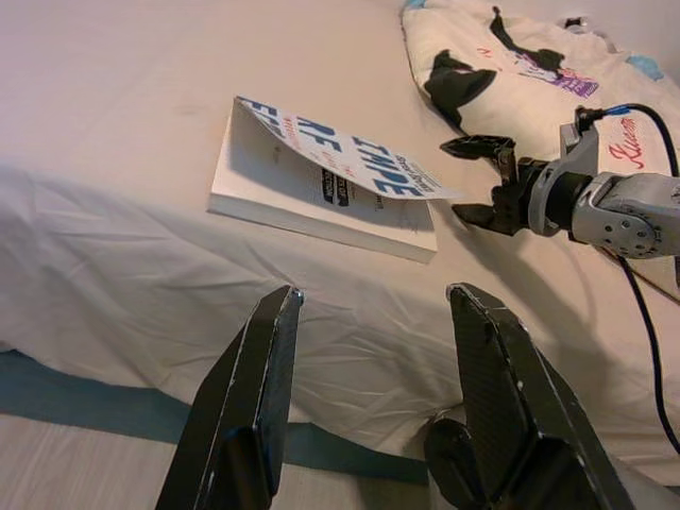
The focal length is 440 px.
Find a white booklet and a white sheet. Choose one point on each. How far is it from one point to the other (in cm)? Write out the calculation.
White booklet: pixel (291, 174), depth ~ 35.6 cm
White sheet: pixel (129, 286), depth ~ 31.9 cm
Offset in the image plane ~ 14.6 cm
Depth offset = 35.6 - 31.9 = 3.7 cm
Distance = sqrt(offset in the image plane**2 + depth offset**2) = sqrt(14.6**2 + 3.7**2) = 15.1 cm
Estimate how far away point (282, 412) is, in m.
0.085
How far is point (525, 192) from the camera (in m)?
0.365
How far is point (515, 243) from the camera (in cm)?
42.5
